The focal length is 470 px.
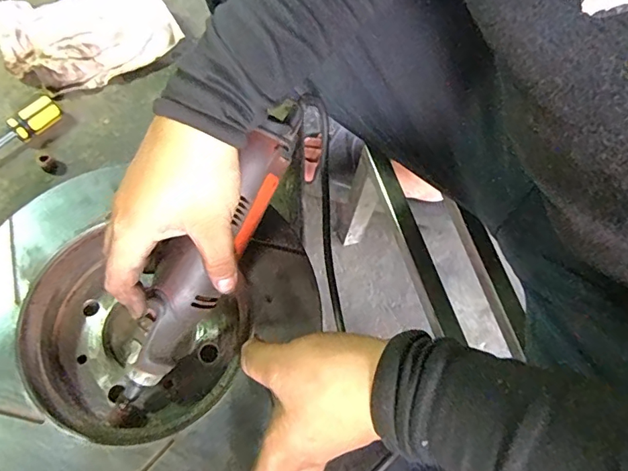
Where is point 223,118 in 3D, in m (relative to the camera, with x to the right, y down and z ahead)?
(-0.051, -0.065, 0.262)

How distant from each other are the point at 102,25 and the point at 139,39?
0.035 m

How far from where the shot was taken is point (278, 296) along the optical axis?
1.134 feet

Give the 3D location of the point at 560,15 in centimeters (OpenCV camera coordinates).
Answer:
(8.3, -7.4, 16.3)

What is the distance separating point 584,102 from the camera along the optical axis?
0.163 m

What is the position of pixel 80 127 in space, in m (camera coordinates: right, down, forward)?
(-0.220, -0.102, 0.438)

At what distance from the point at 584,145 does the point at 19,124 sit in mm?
435

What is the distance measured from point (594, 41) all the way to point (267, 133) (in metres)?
0.194

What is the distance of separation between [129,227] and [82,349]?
145 millimetres

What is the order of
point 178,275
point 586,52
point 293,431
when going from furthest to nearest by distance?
point 178,275 → point 293,431 → point 586,52

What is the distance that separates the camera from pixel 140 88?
18.22 inches

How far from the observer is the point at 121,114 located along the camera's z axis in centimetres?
44.7

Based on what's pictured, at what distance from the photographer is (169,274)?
309mm

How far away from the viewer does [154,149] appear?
26.9 cm

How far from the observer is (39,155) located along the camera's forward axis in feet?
1.373

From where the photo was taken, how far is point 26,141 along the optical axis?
0.420 meters

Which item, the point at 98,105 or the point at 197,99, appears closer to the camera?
the point at 197,99

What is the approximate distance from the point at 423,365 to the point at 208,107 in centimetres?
17.2

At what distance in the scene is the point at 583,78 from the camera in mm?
161

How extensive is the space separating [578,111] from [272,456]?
0.702 ft

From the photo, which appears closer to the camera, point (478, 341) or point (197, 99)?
point (197, 99)

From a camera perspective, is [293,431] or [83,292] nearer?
[293,431]

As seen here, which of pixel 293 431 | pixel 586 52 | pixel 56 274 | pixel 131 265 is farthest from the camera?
pixel 56 274
